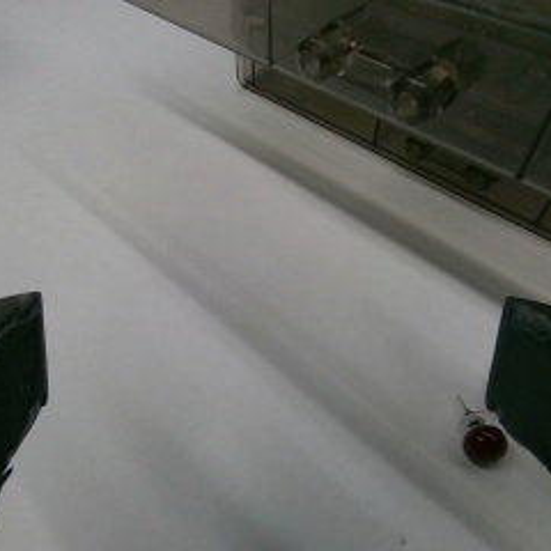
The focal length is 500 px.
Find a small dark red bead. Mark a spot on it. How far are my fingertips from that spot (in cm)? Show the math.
Where the fingertips would meet: pixel (254, 304), depth ≈ 11.2 cm
Small dark red bead: pixel (485, 441), depth ≈ 13.5 cm
Forward = object depth - fingertip depth = 13.5 - 11.2 = 2.3 cm
Right of the fingertips ≈ 6.5 cm
Down from the fingertips ≈ 3.9 cm
Total distance = √(forward² + right² + down²) = √(2.3² + 6.5² + 3.9²) = 7.9 cm
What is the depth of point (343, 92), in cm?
11.6
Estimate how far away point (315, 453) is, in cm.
14.2
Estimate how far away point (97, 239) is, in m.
0.20
